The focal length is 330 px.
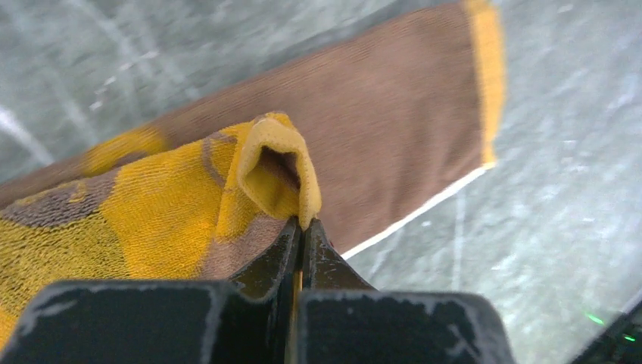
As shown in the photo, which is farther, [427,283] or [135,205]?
[427,283]

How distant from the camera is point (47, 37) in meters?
0.134

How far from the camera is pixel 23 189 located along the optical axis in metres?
0.145

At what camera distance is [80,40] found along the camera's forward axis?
138 mm

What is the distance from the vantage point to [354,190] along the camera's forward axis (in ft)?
0.673

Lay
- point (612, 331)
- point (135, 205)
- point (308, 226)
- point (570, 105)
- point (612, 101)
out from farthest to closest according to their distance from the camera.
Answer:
point (612, 331), point (612, 101), point (570, 105), point (135, 205), point (308, 226)

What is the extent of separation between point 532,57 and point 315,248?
0.242 metres

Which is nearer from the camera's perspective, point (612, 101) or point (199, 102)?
point (199, 102)

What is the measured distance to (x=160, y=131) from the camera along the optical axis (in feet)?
0.521

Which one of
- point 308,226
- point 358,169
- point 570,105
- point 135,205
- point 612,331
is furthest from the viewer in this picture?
point 612,331

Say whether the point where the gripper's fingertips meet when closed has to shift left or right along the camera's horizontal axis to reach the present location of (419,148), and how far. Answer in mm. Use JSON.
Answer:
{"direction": "right", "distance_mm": 71}

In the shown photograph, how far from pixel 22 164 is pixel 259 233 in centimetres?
10.9

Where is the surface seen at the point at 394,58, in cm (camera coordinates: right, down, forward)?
(4.2, -7.1, 18.6)

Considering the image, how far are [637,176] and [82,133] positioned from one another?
0.501 metres

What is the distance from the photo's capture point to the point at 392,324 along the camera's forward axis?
0.032 meters

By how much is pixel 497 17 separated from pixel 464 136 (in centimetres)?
8.3

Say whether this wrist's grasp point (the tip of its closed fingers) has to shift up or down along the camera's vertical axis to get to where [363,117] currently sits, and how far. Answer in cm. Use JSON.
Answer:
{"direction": "up", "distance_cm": 5.6}

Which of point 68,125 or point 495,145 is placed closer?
point 68,125

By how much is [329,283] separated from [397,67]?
0.494 ft

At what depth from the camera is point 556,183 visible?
302 millimetres

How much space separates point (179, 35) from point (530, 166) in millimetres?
283

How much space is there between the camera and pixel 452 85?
0.204 meters

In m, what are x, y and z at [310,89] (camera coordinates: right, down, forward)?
(-0.005, -0.051, 0.178)

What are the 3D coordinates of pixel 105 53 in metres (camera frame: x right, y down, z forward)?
(-0.095, -0.058, 0.143)

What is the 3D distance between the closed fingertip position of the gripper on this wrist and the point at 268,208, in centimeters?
1.9

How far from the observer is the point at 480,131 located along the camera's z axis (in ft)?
0.750

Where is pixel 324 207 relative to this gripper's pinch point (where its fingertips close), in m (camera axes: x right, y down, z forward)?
(0.009, -0.003, 0.052)
